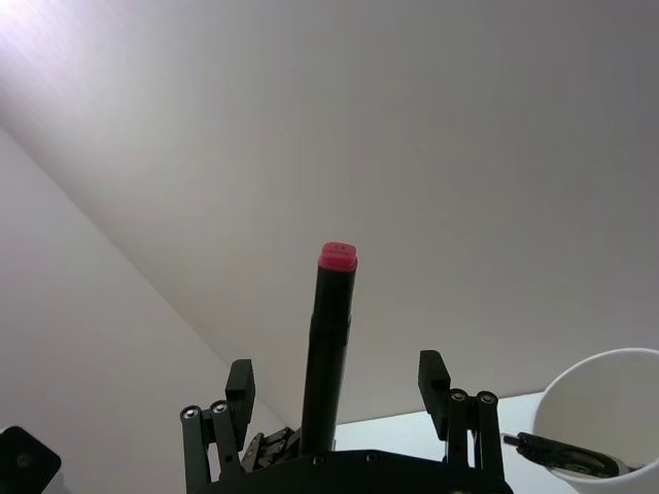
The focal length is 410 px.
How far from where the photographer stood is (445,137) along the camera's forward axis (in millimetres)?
339

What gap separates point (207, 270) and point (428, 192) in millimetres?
469

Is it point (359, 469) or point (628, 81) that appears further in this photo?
point (628, 81)

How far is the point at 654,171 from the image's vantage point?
0.881 ft

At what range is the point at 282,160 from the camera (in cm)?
46.3

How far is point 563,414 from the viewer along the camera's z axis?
0.829ft

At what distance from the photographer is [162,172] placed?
24.30 inches

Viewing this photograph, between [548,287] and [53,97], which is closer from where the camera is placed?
[548,287]

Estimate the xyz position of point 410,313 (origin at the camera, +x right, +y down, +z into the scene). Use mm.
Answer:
(101, 79, 489)

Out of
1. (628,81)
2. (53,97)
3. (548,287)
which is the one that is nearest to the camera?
(628,81)

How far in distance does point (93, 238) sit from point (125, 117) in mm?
377

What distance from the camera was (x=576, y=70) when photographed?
10.31 inches

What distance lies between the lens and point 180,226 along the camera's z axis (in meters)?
0.685

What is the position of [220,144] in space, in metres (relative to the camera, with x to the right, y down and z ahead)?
(-0.132, -0.129, 0.508)

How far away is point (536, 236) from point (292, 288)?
0.354 meters

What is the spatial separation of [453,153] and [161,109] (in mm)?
389

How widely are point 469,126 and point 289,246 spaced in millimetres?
297

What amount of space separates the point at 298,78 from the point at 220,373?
0.706 metres

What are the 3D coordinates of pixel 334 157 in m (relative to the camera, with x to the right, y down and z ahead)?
(0.008, -0.093, 0.419)

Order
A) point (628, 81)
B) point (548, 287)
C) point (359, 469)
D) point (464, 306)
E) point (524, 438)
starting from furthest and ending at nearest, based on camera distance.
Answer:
point (464, 306) → point (548, 287) → point (628, 81) → point (524, 438) → point (359, 469)

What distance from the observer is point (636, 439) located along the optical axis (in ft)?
0.810

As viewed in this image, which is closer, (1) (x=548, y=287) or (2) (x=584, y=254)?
(2) (x=584, y=254)

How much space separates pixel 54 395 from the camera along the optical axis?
748 mm
